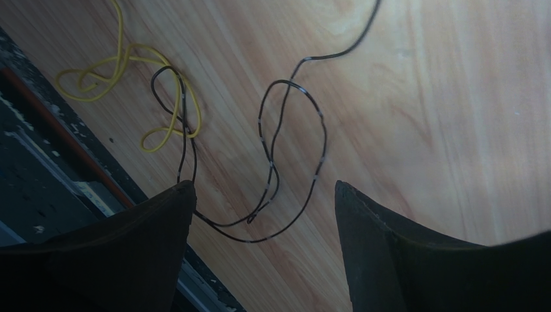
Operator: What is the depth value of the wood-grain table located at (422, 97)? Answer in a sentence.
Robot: The camera sees the wood-grain table located at (422, 97) at a depth of 5.2 inches.
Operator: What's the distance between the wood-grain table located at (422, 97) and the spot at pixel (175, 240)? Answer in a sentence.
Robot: As the crow flies, the wood-grain table located at (422, 97) to the spot at pixel (175, 240) is 5.2 inches.
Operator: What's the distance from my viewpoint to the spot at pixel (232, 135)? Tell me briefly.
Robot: The depth of the spot at pixel (232, 135) is 6.5 inches.
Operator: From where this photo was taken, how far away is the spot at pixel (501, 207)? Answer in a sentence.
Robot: The image puts the spot at pixel (501, 207) at a depth of 6.1 inches.
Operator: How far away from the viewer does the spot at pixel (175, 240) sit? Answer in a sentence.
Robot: The camera sees the spot at pixel (175, 240) at a depth of 4.7 inches.
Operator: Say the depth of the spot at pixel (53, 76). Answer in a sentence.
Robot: The distance between the camera and the spot at pixel (53, 76) comes out to 6.5 inches.
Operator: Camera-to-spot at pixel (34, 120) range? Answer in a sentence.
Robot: Along the camera's viewing axis, the spot at pixel (34, 120) is 7.5 inches out.
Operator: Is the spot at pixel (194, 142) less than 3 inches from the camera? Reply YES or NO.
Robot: NO
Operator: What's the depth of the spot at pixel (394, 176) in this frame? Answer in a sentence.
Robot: Measured from the camera, the spot at pixel (394, 176) is 6.2 inches away.
